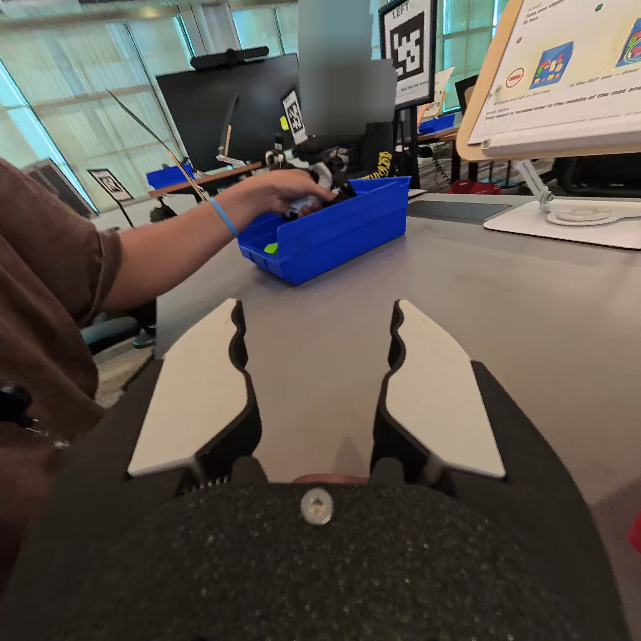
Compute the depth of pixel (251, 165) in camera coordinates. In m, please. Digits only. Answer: 1.86
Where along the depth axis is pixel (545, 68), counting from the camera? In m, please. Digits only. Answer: 0.34
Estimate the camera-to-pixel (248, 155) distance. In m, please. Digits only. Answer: 3.52
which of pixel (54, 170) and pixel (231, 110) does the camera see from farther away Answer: pixel (231, 110)
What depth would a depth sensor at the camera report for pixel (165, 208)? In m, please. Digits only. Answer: 2.54
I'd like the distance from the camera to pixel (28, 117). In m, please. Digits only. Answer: 3.51
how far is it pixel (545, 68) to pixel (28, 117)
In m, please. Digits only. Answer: 5.68
